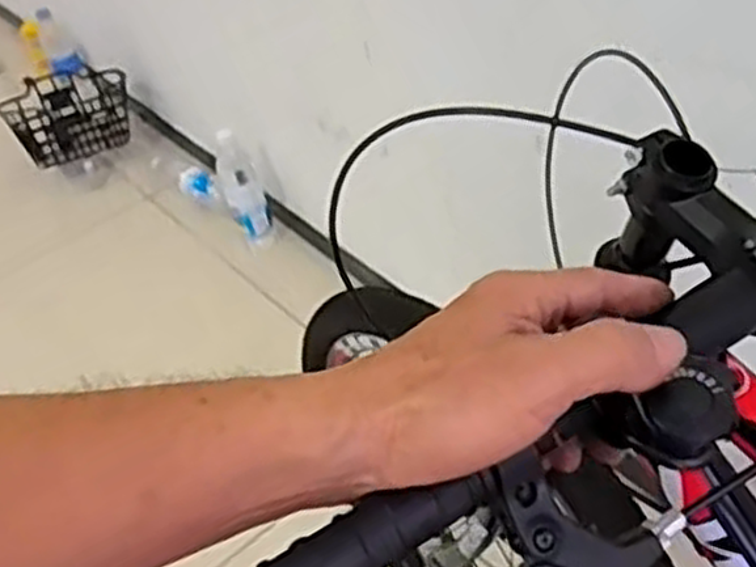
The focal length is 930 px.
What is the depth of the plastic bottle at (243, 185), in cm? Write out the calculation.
Edges: (217, 131), (265, 238)
Actual span ~ 20.3 cm
Apparent span = sqrt((265 - 217)**2 + (238 - 131)**2) = 117 px
Depth = focal length * actual span / apparent span = 930 * 20.3 / 117 = 161.4 cm
